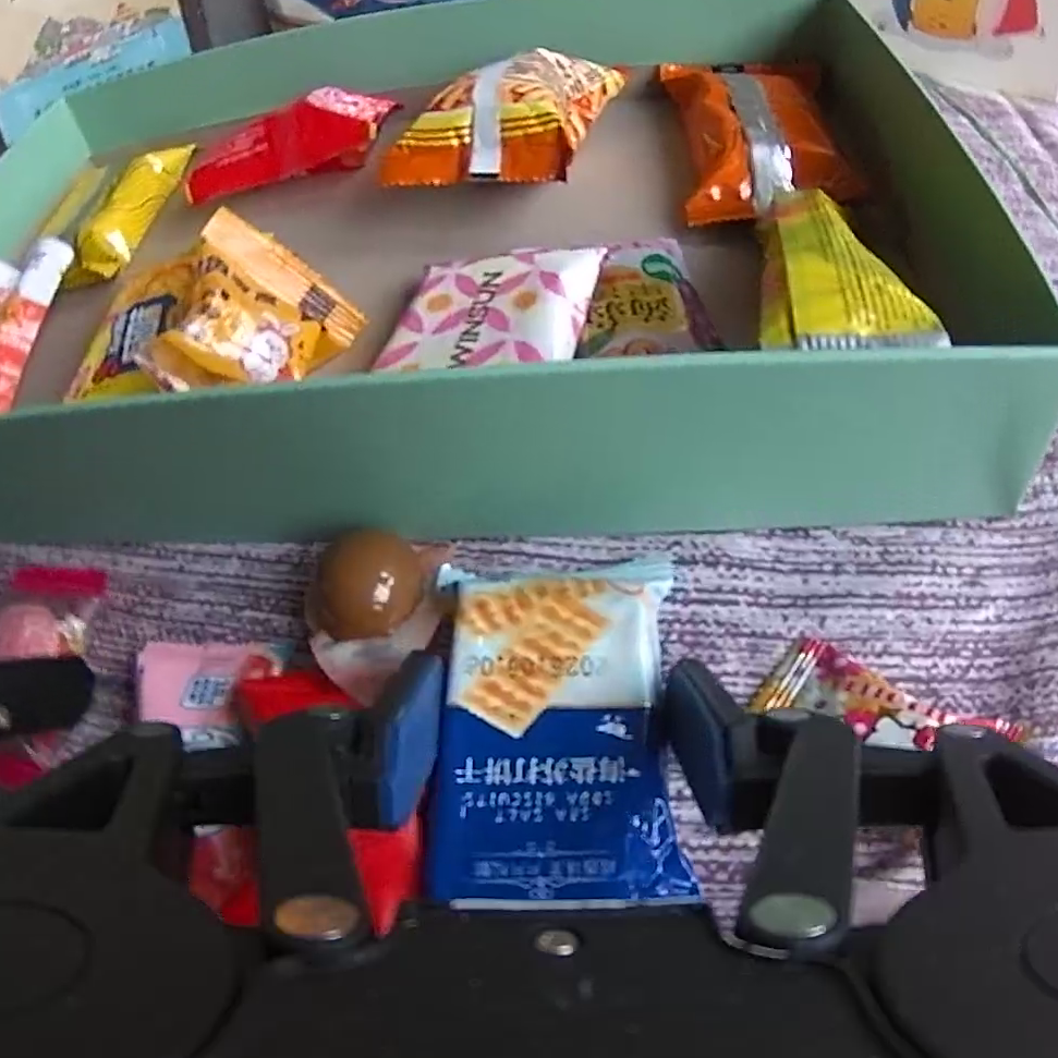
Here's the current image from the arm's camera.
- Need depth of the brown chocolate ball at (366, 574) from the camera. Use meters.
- Maybe 0.177 meters.
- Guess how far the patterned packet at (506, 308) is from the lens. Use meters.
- It's roughly 0.220 meters from the lens.
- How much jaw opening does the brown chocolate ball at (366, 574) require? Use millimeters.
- It's about 25 millimeters across.
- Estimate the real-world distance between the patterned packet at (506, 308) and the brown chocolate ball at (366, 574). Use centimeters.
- Roughly 8.6 centimeters in a straight line.
